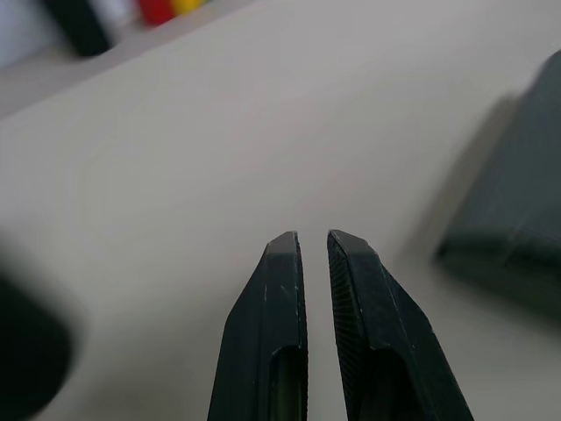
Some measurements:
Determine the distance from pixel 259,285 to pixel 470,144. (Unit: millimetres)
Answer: 166
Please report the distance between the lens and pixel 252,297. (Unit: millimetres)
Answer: 69
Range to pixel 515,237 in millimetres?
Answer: 114
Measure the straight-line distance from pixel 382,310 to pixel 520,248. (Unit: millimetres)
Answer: 80
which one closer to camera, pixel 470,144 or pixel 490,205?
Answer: pixel 490,205
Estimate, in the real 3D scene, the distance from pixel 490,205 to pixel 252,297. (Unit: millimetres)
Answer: 98
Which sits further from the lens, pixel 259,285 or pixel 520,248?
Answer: pixel 520,248
